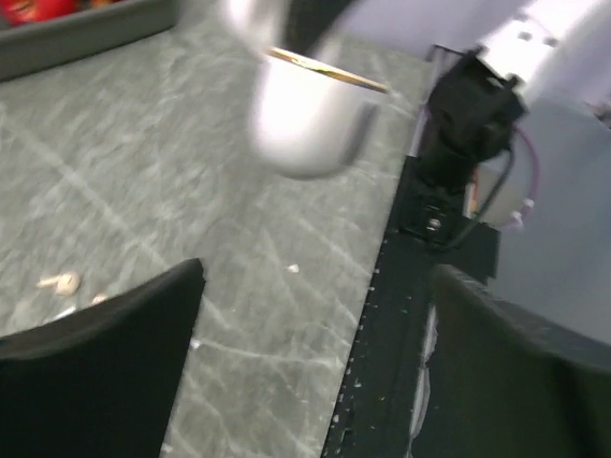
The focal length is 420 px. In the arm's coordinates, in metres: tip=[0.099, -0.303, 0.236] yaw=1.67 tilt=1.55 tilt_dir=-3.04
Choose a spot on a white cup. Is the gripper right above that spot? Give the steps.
White cup: at (309, 112)
Spot straight below the gripper: (318, 272)
Error right in the picture ~ -0.013 m
Error up in the picture ~ 0.000 m
Picture right, in the arm's axes = (cos(yaw), sin(yaw)) = (cos(1.67), sin(1.67)) = (-0.099, 0.995)
Picture up, in the arm's axes = (-sin(yaw), cos(yaw)) = (-0.995, -0.099)
Move = error right * picture right + error up * picture up = -0.013 * (-0.099, 0.995) + 0.000 * (-0.995, -0.099) = (0.001, -0.013) m
New position = tip + move = (0.099, -0.303) + (0.001, -0.013) = (0.100, -0.316) m
Distance to move = sqrt(0.001**2 + (-0.013)**2) = 0.013 m
Lined up (within 0.02 m)? 0.013 < 0.02, so yes
